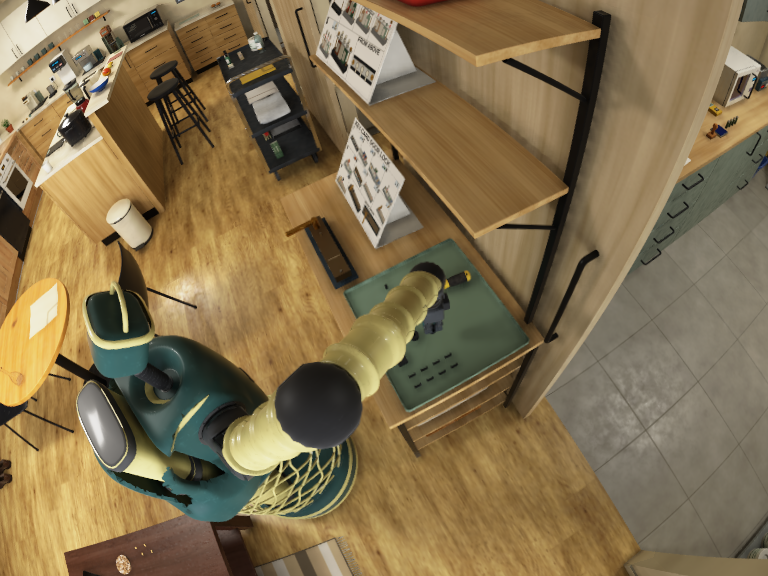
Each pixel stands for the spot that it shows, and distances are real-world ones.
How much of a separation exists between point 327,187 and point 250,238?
4.087ft

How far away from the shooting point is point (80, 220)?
8.611 ft

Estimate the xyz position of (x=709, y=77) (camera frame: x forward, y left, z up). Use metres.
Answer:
(0.324, -0.399, 0.258)

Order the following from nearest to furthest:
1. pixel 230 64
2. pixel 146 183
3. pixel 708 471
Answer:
1. pixel 708 471
2. pixel 230 64
3. pixel 146 183

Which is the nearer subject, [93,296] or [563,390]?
[93,296]

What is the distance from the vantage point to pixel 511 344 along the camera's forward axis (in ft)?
3.725

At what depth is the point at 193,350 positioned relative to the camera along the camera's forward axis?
0.888m

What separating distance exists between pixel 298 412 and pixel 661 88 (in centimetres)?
64.2

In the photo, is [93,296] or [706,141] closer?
[93,296]

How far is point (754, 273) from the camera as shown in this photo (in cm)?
186.5

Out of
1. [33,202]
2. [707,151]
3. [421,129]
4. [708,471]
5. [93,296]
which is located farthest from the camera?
[33,202]

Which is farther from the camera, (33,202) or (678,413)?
(33,202)

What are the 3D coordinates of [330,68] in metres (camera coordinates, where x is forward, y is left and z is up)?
(1.058, 0.159, 0.654)

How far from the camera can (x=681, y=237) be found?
2.110 m

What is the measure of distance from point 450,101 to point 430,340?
2.231 ft

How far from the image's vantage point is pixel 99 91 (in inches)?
87.60

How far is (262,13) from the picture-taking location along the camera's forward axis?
12.197 ft

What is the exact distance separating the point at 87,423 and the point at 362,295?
91.1cm

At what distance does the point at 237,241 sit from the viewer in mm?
2658

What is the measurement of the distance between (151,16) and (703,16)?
5576 millimetres

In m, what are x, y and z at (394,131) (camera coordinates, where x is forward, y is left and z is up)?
(0.833, -0.023, 0.345)

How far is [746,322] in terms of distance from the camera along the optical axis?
5.657 feet

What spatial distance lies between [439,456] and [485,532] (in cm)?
42.6
